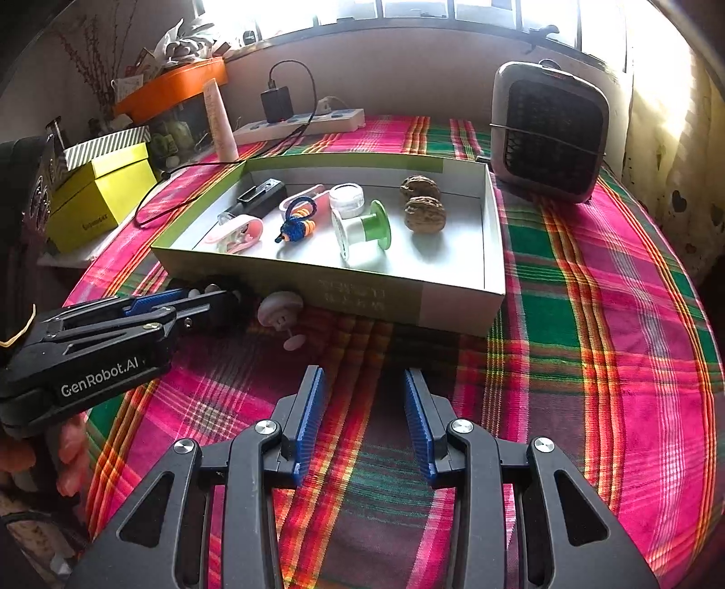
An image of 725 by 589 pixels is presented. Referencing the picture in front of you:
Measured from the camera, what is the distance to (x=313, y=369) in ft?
0.372

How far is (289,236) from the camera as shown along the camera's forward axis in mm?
192

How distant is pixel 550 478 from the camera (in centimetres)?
5.0

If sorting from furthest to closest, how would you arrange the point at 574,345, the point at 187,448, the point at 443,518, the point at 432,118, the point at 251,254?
1. the point at 432,118
2. the point at 251,254
3. the point at 574,345
4. the point at 443,518
5. the point at 187,448

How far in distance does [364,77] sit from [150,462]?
647 mm

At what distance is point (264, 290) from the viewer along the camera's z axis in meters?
0.160

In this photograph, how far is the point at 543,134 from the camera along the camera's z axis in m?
0.173

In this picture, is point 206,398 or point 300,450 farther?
point 206,398

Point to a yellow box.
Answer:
(99, 194)

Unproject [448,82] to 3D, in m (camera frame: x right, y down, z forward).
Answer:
(0.170, -0.428, 0.394)

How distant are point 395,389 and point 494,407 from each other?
0.049m

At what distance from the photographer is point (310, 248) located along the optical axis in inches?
7.72

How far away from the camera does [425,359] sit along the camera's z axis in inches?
5.29

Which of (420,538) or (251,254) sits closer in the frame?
(420,538)

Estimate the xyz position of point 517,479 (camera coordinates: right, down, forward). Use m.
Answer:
(0.047, 0.053, 0.061)

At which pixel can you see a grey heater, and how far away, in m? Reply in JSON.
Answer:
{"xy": [550, 132], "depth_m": 0.168}

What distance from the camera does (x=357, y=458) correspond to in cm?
10.8

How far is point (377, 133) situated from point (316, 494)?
1.423 ft

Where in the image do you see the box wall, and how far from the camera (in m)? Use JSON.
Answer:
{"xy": [408, 303], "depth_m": 0.133}

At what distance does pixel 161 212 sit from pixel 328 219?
265 mm
